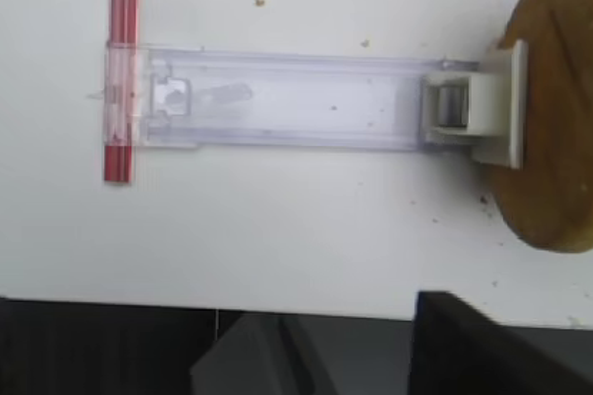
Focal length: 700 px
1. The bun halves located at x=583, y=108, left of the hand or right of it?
My answer: right.
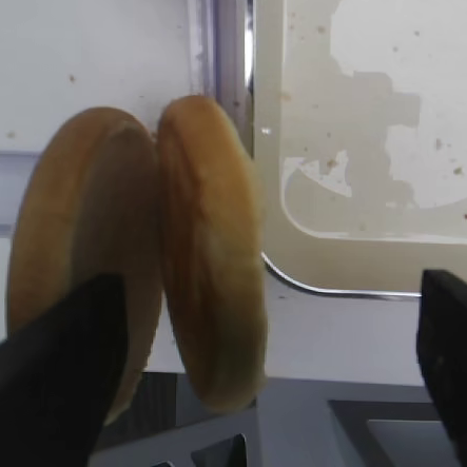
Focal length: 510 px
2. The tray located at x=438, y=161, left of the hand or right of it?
My answer: right.
